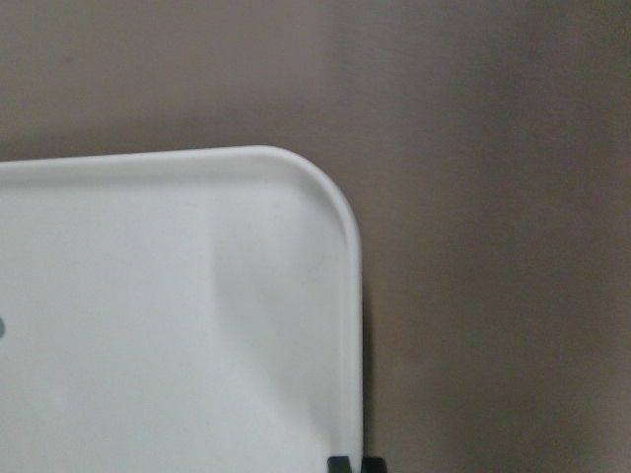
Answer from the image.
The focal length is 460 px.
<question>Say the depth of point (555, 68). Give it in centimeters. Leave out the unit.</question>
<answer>17.5</answer>
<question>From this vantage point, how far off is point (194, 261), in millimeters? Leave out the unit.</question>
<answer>191</answer>
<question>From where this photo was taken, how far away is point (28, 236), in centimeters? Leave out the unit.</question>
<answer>21.1</answer>
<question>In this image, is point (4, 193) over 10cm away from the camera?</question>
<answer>Yes</answer>
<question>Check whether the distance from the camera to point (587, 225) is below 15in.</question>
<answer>Yes</answer>
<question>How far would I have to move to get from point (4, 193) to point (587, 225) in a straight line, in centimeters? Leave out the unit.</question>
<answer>25.4</answer>
